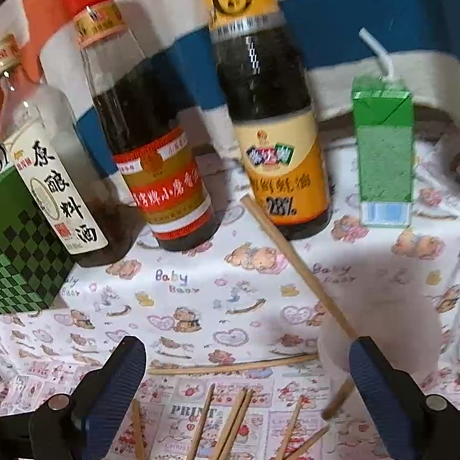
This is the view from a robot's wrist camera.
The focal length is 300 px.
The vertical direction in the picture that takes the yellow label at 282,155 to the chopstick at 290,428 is down.
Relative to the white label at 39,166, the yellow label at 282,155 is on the right in the image.
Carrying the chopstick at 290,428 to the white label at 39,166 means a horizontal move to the left in the frame.
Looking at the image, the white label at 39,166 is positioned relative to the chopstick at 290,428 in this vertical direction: up.
